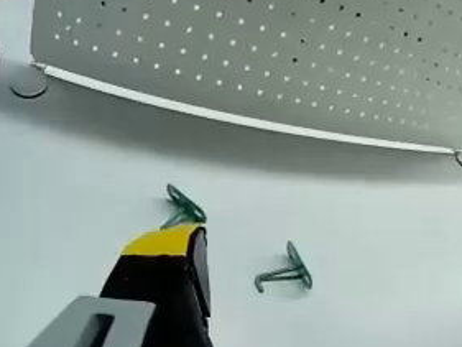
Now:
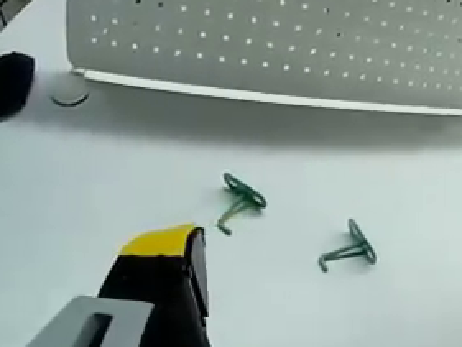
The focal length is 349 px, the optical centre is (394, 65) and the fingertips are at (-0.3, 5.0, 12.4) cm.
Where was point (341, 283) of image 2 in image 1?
[275, 306]
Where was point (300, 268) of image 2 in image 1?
[235, 287]
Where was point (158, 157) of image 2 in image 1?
[106, 161]
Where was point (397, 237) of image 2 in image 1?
[334, 265]
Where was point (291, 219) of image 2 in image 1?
[230, 236]
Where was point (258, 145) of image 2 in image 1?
[204, 161]
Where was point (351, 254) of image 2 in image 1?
[287, 276]
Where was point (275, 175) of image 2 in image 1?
[217, 191]
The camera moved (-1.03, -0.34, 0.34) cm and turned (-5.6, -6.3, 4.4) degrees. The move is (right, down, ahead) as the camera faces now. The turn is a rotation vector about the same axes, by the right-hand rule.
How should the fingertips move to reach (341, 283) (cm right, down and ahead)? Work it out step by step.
Match in image 1: (275, 306)
Lens distortion: too large to triangulate
Depth ≈ 22.9 cm
Right of the camera ≈ -4.1 cm
Down from the camera ≈ 16.9 cm
Offset = (right, down, depth) - fingertips = (-4.1, 16.9, 22.9) - (-0.3, 5.0, 12.4) = (-3.8, 11.9, 10.5) cm
Between the fingers? no
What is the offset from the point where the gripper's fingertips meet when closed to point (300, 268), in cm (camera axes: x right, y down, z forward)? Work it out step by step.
Match in image 1: (235, 287)
Lens distortion: too large to triangulate
Depth ≈ 22.7 cm
Right of the camera ≈ -7.2 cm
Down from the camera ≈ 15.6 cm
Offset = (right, down, depth) - fingertips = (-7.2, 15.6, 22.7) - (-0.3, 5.0, 12.4) = (-6.9, 10.6, 10.3) cm
Between the fingers? no
